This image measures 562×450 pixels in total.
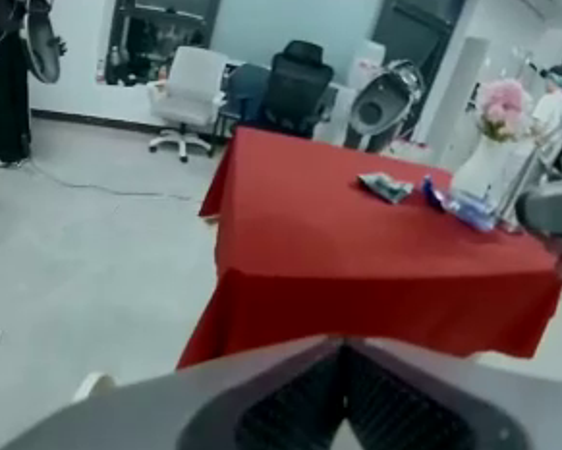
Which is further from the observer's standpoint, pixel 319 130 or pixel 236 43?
pixel 319 130

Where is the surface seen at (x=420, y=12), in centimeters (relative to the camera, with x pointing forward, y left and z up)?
(260.8, -152.2, 247.3)

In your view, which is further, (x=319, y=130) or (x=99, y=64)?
(x=319, y=130)

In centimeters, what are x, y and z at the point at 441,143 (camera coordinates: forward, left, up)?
(304.7, -189.1, 96.3)

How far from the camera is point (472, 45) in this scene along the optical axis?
2.454 metres

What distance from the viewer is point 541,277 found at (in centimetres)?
50.3

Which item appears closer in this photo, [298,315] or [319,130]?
[298,315]

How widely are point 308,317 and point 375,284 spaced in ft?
0.346

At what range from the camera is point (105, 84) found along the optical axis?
7.943 ft

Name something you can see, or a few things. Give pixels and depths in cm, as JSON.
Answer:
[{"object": "crumpled wrapper", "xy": [389, 184], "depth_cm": 62.9}]

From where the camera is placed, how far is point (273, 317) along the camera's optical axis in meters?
0.388

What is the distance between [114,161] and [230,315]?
2.199m

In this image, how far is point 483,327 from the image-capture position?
53.8 cm

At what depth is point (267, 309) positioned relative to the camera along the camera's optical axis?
1.247 feet

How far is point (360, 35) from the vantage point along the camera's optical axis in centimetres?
273.0

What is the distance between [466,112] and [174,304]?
3323 mm

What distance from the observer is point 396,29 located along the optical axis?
107.01 inches

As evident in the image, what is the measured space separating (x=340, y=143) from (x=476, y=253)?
2.290 m
